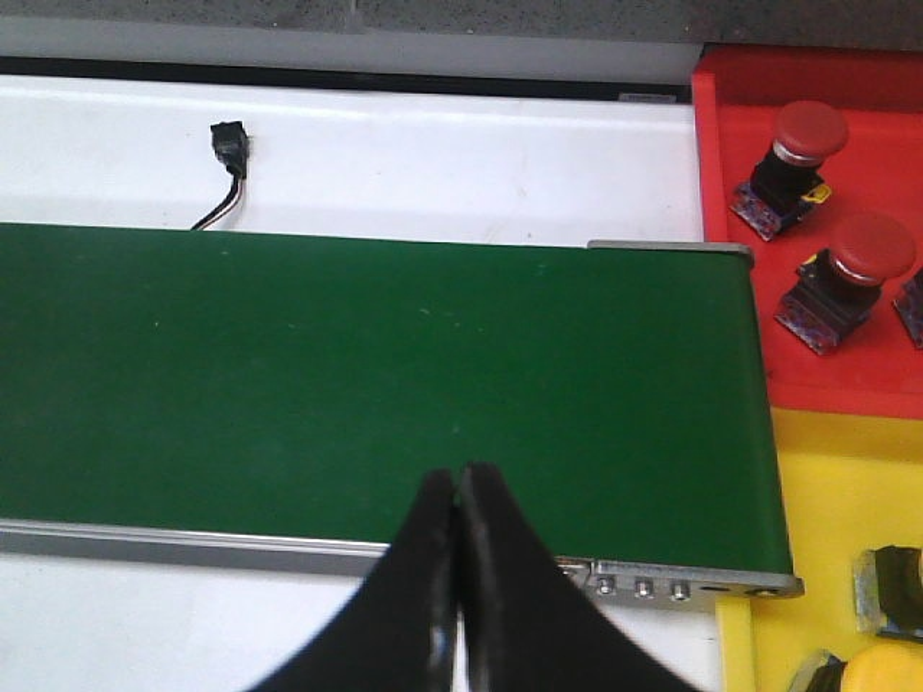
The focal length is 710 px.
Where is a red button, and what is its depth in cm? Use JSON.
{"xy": [812, 130], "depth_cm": 36.2}
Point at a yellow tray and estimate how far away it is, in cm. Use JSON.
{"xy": [851, 467], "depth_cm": 35.3}
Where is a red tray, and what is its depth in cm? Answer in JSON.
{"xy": [873, 378], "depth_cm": 37.5}
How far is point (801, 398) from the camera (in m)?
0.341
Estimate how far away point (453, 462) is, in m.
0.295
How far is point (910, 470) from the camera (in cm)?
35.1
